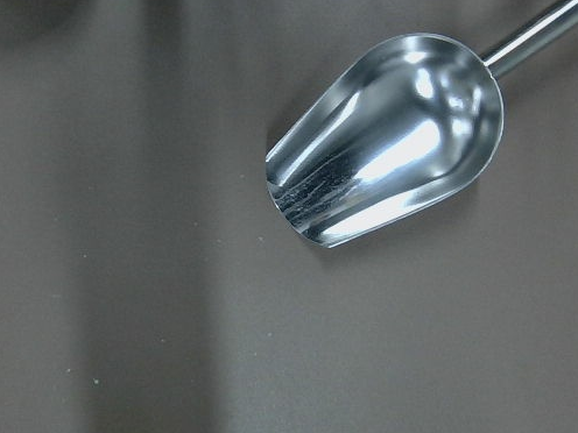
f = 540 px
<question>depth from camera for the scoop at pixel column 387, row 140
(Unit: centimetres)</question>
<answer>32.1 centimetres.</answer>
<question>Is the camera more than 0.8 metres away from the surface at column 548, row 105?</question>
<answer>no</answer>
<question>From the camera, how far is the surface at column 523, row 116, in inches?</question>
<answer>Somewhere near 13.6 inches.</answer>
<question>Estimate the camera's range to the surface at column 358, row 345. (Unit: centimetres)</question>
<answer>Estimated at 35.3 centimetres.</answer>
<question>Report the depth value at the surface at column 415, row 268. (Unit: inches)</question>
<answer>Around 13.8 inches.</answer>
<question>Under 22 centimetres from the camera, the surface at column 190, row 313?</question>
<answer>no</answer>
